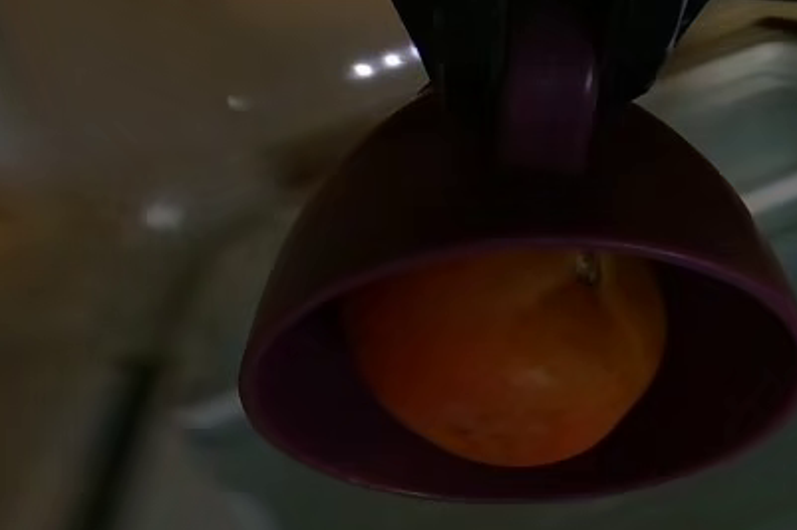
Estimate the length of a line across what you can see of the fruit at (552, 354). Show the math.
True size ≈ 4.2 cm
Edge pixels: (359, 377), (665, 341)
Size in pixels = √((665 - 359)² + (377 - 341)²) = 308 px
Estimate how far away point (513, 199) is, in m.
0.077
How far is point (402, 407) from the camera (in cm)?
10.6
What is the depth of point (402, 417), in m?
0.108
